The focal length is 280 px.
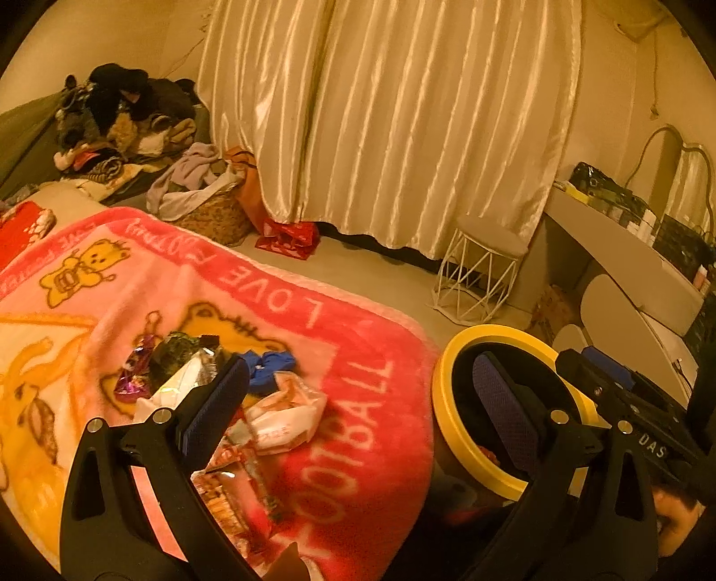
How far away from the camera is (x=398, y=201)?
1333 millimetres

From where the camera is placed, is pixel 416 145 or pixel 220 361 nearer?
pixel 220 361

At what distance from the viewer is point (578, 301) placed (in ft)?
3.105

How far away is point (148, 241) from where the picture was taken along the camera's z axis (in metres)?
0.406

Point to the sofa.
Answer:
(27, 143)

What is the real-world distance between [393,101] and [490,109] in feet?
1.552

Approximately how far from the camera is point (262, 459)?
0.194 metres

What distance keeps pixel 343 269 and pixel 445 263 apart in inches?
20.69

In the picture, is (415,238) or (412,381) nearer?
(412,381)

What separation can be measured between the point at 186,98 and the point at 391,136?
137.0cm

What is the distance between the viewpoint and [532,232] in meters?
1.182

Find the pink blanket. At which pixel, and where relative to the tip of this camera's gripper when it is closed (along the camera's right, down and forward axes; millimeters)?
(358,380), offset (1, 72, 162)

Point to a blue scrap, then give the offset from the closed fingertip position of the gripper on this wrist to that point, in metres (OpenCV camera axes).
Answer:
[269, 369], offset (-0.086, 0.047, 0.117)

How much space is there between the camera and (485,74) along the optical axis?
0.895 metres

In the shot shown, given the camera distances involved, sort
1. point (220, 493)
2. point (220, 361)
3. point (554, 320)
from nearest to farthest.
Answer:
point (220, 493), point (220, 361), point (554, 320)

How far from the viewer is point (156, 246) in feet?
1.313

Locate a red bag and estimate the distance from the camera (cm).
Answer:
(289, 237), 146.9 cm

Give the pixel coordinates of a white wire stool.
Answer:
[483, 268]

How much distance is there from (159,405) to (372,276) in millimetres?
1278

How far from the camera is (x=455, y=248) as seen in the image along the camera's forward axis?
1191mm

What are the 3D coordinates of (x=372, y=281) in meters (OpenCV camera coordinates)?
(0.076, -0.014, 1.396)

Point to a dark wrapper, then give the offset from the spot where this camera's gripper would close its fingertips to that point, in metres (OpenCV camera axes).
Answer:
(179, 353), offset (-0.192, 0.040, 0.115)

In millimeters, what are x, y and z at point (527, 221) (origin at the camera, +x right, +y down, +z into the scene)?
(861, -320, 1181)
